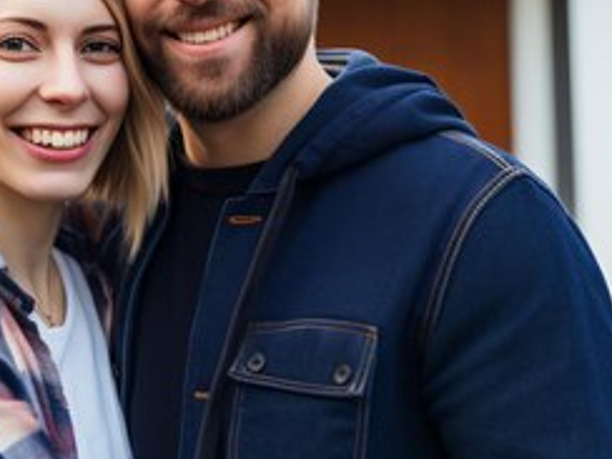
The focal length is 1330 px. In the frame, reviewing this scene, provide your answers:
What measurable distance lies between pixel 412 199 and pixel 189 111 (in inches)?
13.2

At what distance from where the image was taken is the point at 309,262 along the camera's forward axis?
5.19 ft

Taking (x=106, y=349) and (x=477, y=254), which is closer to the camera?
(x=477, y=254)

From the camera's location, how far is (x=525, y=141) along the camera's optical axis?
808 cm

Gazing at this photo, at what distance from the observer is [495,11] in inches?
320

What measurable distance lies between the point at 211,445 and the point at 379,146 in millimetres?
407

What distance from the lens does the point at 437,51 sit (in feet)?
27.0

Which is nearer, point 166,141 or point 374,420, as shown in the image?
point 374,420

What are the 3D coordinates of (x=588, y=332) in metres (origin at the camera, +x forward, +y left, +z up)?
(1.46, -0.29, -0.11)

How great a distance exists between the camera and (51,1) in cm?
159

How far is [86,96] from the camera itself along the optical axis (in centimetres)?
162

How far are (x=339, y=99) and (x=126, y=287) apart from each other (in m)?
0.41

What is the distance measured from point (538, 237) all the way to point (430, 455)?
0.89 feet

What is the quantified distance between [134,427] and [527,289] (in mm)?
559

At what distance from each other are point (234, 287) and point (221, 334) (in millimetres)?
63

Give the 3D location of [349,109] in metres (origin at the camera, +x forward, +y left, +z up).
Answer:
(1.64, -0.05, 0.15)

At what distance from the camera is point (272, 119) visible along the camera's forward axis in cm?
175

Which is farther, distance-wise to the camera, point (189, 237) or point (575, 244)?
point (189, 237)

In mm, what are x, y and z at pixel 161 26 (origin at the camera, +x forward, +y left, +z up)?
(1680, 183, 259)

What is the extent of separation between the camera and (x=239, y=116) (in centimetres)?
173

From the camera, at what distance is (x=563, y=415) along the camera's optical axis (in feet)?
4.66
